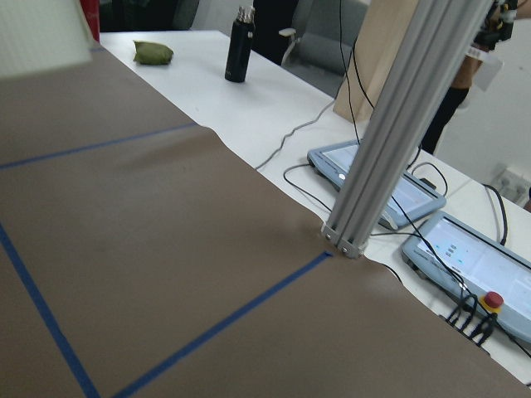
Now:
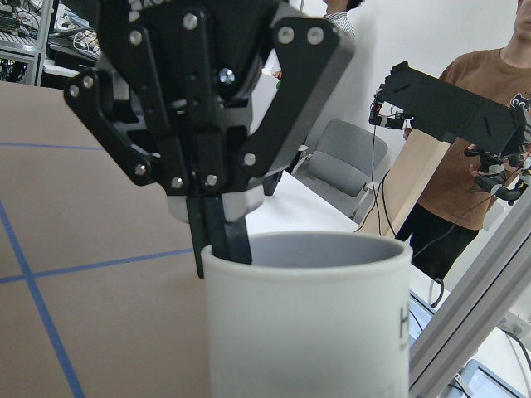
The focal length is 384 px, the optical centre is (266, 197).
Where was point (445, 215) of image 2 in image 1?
hidden
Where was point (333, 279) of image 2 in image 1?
out of view
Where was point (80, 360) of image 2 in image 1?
[14, 237]
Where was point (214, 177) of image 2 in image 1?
out of view
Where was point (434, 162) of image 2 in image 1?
[404, 15]
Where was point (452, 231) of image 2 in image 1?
hidden
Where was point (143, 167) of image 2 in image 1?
out of view
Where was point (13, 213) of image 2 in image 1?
out of view
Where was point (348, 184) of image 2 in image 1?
[342, 65]
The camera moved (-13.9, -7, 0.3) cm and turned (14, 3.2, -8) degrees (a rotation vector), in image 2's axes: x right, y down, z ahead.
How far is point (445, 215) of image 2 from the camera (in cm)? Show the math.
In image 1: hidden, so can't triangulate
Depth by eye ≈ 148.6 cm
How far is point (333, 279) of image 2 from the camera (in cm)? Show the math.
In image 1: out of view, so can't triangulate
Depth by eye ≈ 12.4 cm
